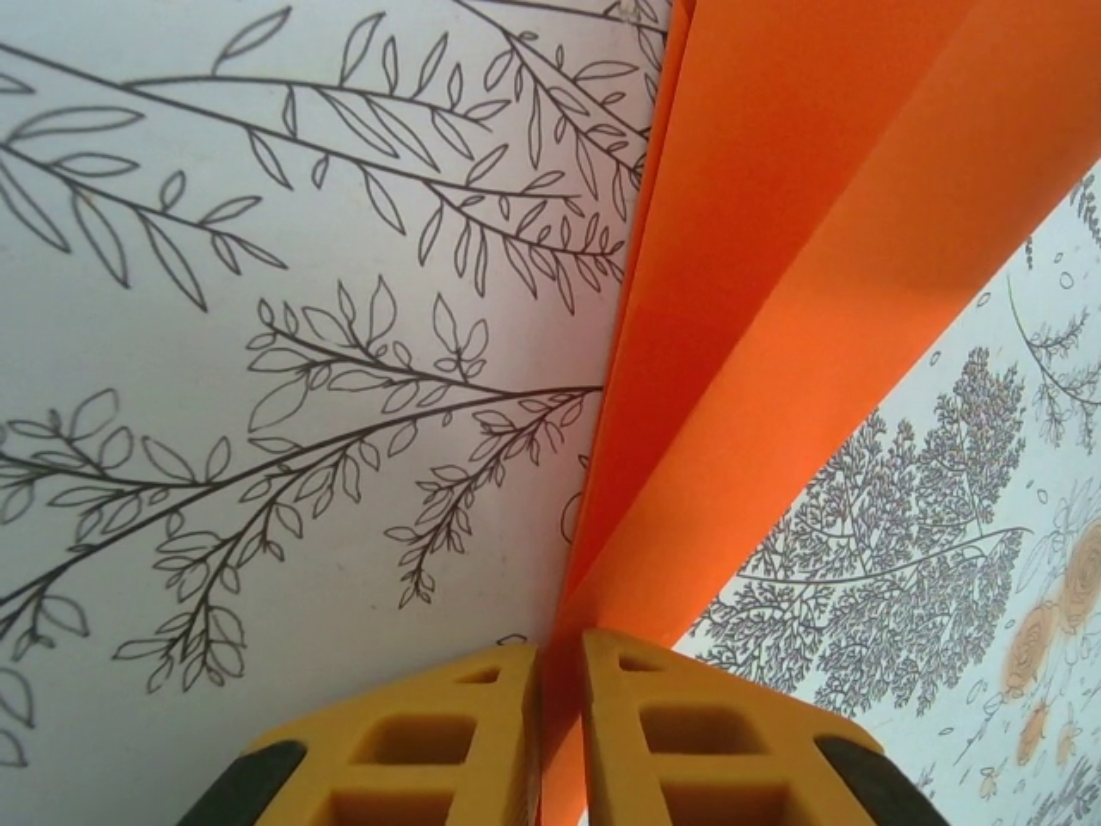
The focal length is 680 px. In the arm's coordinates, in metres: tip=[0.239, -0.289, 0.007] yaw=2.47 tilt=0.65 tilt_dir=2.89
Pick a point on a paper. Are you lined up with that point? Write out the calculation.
Paper: at (809, 226)
Spot straight below the gripper: (549, 659)
Gap right in the picture: about 0.029 m
Gap up in the picture: about 0.058 m
Picture right, in the arm's axes = (cos(yaw), sin(yaw)) = (cos(2.47), sin(2.47)) = (-0.783, 0.622)
Picture up, in the arm's axes = (-sin(yaw), cos(yaw)) = (-0.622, -0.783)
Move = gap right * picture right + gap up * picture up = 0.029 * (-0.783, 0.622) + 0.058 * (-0.622, -0.783) = (-0.059, -0.027) m
New position = tip + move = (0.239, -0.289) + (-0.059, -0.027) = (0.180, -0.316) m
Length of the move = sqrt((-0.059)^2 + (-0.027)^2) = 0.065 m
Lined up (within 0.02 m)? 0.065 >= 0.02, so no
